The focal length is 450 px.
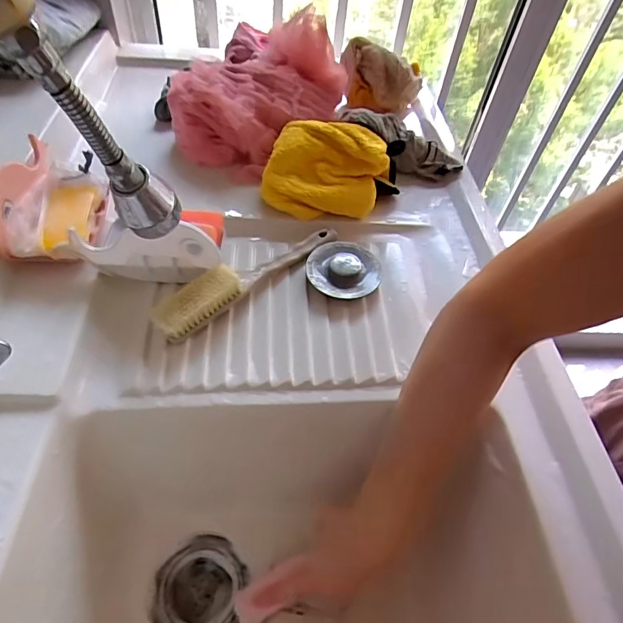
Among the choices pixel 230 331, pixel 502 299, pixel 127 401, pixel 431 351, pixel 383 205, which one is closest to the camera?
pixel 502 299

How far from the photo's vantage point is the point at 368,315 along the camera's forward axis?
473 mm

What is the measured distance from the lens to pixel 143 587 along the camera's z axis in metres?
0.47

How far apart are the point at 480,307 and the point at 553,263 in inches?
2.25

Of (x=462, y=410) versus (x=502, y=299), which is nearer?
(x=502, y=299)

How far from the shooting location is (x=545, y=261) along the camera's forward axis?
0.27 meters

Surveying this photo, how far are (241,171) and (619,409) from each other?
52.0cm

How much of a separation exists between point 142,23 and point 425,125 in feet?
1.88

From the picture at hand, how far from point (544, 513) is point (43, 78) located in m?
0.45

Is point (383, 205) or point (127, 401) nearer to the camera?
point (127, 401)

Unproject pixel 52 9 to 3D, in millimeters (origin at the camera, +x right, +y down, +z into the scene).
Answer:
(-376, -439, 648)

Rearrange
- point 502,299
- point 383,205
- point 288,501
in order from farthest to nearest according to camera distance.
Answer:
1. point 383,205
2. point 288,501
3. point 502,299

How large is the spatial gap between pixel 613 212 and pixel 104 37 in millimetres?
831

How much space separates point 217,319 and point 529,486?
324mm

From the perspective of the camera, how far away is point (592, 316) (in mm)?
276

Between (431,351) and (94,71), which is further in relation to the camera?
(94,71)

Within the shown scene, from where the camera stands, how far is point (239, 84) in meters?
0.57

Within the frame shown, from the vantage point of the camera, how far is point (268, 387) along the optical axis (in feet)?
1.39

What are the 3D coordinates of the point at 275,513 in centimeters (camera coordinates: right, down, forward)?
(-4.1, 23.5, 51.6)

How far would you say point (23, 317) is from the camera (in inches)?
15.96

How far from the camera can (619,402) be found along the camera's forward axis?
478 mm

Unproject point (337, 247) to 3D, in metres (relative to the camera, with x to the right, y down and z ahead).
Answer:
(0.030, -0.073, 0.511)

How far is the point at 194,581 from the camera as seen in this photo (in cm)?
53.7
